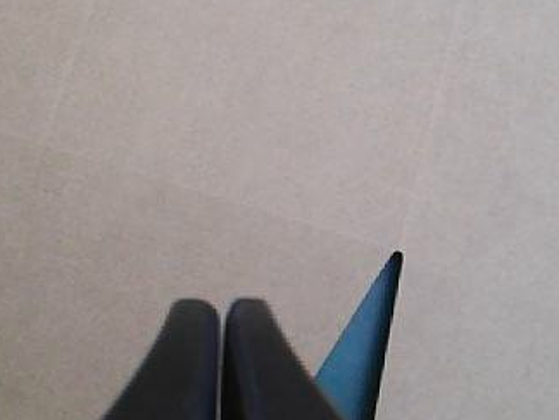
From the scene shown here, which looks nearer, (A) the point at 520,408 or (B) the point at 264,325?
(B) the point at 264,325

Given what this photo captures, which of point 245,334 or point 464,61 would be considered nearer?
point 245,334

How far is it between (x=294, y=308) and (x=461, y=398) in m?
0.057

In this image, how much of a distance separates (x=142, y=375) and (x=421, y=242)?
0.190 metres

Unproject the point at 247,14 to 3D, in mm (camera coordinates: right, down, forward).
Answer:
(-10, -65, 278)

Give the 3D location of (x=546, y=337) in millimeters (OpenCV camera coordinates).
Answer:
(82, 39, 277)

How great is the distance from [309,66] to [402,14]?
0.118 feet

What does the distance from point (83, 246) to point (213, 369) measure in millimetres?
174

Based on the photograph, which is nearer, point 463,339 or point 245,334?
point 245,334

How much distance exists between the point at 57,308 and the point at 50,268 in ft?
0.041

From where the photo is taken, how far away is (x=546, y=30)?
0.287 metres

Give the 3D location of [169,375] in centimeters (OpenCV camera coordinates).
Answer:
(-1.2, 1.8, 9.6)

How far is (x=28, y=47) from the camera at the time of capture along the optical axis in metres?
0.270

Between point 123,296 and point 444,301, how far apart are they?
0.100m

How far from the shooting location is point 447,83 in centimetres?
28.2

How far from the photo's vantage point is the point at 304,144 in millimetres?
276

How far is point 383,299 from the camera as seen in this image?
0.274 m

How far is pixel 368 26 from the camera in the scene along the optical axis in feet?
0.924

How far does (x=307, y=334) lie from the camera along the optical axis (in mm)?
270

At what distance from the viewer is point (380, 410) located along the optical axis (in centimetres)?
26.9

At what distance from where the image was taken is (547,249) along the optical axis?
11.03 inches
